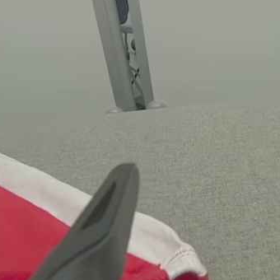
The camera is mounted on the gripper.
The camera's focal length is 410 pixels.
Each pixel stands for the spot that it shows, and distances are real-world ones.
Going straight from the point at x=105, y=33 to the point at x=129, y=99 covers 5 inches.
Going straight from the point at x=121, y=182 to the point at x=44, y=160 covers 11 inches.
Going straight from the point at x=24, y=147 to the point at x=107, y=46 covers 14 inches.
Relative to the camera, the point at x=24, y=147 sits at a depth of 16 inches.
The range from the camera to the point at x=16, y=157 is 15 inches.
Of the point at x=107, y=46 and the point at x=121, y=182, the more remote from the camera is the point at x=107, y=46.
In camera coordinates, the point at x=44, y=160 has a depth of 14 inches.
